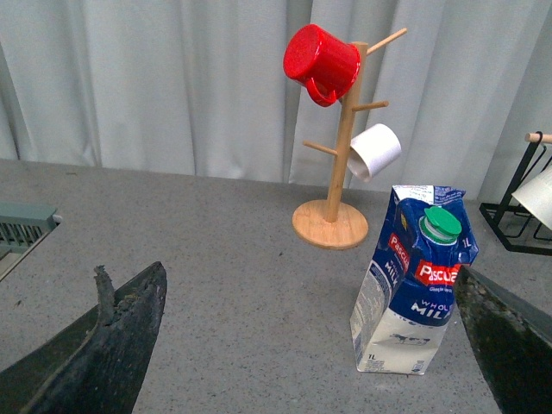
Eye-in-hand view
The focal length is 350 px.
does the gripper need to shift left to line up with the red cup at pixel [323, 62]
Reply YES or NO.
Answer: NO
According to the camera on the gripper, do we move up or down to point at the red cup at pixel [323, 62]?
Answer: Up
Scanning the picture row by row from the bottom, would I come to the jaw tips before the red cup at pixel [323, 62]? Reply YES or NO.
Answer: YES
